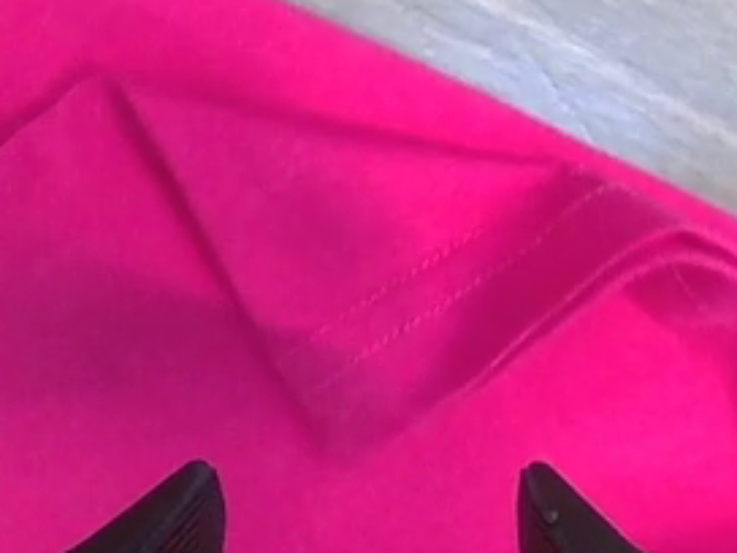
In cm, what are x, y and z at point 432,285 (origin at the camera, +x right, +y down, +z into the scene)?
(1.1, 0.2, 18.6)

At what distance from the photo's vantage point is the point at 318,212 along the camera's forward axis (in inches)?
6.95

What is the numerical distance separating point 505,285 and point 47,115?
81 millimetres

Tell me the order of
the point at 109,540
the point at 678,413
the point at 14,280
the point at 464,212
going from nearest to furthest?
the point at 109,540
the point at 14,280
the point at 464,212
the point at 678,413

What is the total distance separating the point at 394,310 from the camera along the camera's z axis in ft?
0.607

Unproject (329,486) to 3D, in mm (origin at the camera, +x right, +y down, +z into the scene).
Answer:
(-7, 38, 189)

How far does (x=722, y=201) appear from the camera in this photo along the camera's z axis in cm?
20.4

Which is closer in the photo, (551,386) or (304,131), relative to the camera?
(304,131)

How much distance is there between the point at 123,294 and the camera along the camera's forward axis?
0.172 metres

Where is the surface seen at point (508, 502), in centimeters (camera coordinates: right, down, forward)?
(2.7, 4.4, 20.0)

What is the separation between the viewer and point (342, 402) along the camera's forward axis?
0.185 metres

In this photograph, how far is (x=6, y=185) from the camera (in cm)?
16.2

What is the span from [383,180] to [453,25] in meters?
0.029

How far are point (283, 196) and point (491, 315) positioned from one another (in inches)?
1.70

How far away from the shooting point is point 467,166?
0.185 metres

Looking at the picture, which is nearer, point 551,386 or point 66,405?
point 66,405

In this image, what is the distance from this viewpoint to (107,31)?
16.6 centimetres

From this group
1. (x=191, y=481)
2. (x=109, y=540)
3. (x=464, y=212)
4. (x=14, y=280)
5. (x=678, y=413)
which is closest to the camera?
(x=109, y=540)

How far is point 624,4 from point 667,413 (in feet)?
0.259

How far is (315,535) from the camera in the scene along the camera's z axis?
190 millimetres

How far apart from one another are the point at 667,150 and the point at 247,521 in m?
0.103

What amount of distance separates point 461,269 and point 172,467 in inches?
2.39

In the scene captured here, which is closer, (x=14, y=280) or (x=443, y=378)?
(x=14, y=280)
